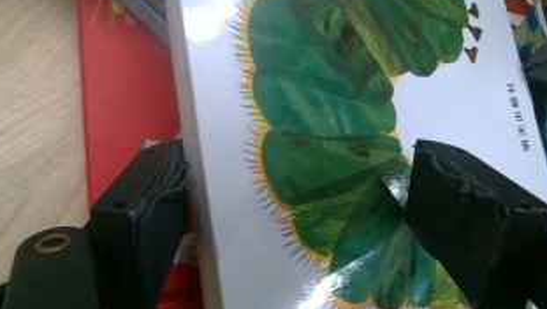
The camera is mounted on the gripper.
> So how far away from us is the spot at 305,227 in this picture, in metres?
0.082 metres
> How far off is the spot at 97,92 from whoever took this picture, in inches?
4.2 inches
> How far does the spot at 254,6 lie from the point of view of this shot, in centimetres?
8.8 centimetres
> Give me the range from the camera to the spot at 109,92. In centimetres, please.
10.9 centimetres
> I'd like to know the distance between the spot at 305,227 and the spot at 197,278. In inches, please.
1.8 inches
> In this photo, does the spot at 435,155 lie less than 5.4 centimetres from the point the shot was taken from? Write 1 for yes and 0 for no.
0
